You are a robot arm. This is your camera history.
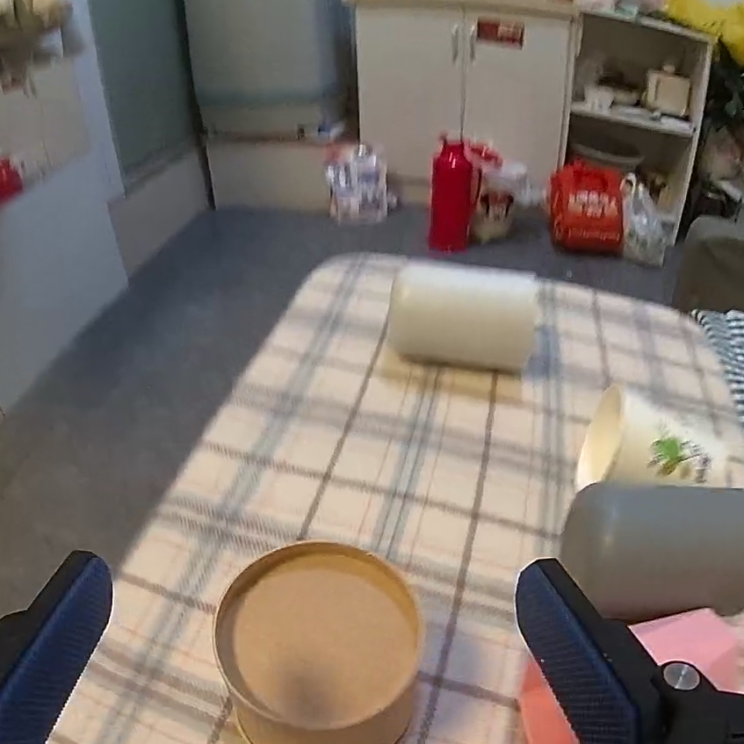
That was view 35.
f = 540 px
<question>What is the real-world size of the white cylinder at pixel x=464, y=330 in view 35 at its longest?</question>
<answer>Approximately 103 mm.</answer>
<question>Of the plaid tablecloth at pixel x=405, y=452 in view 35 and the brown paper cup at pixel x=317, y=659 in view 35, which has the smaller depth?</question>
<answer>The brown paper cup sits closer.</answer>
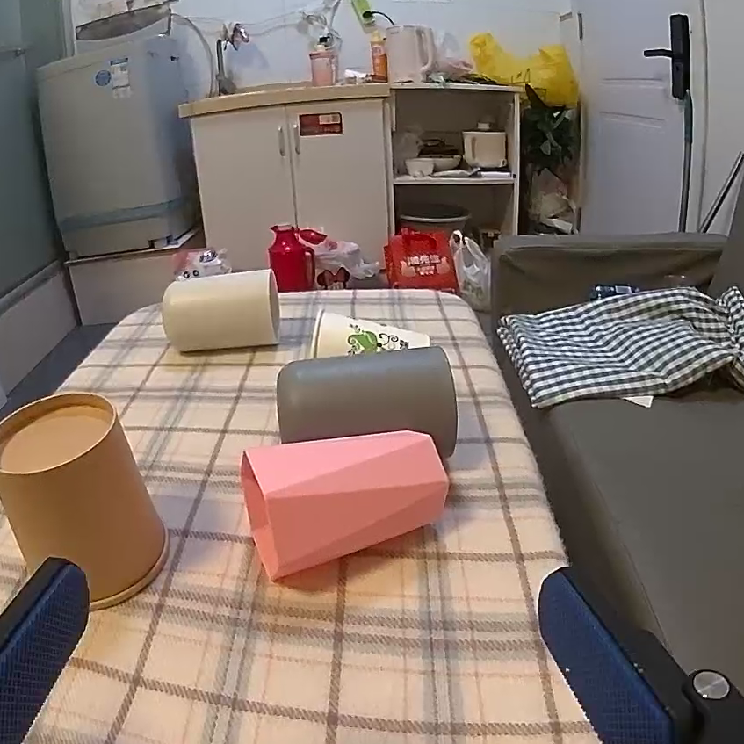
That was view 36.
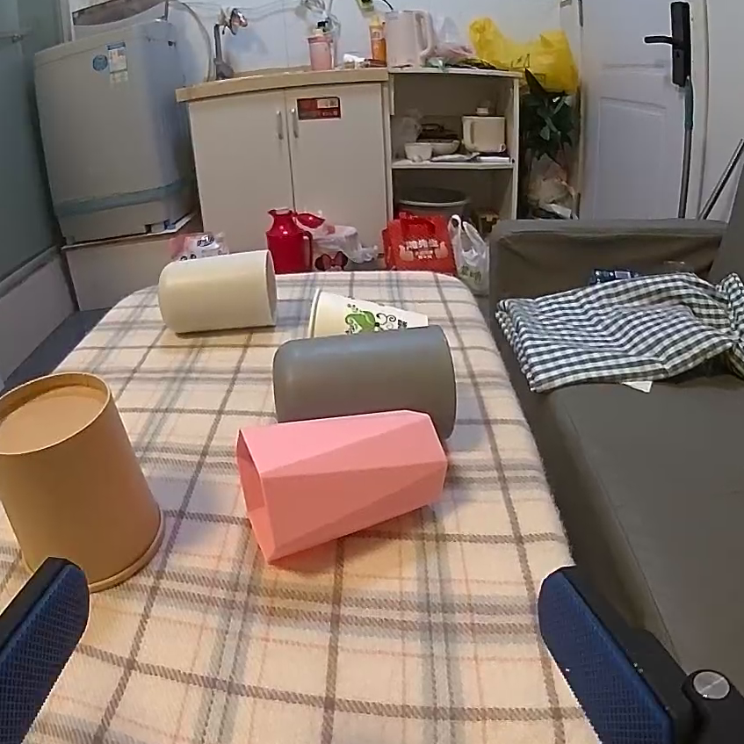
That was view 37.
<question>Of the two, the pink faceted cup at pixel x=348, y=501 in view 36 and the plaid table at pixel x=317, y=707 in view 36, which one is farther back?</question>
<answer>The more distant is the pink faceted cup.</answer>
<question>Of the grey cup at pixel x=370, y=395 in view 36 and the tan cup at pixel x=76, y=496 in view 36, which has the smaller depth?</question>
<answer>Pretty sure it's the tan cup.</answer>
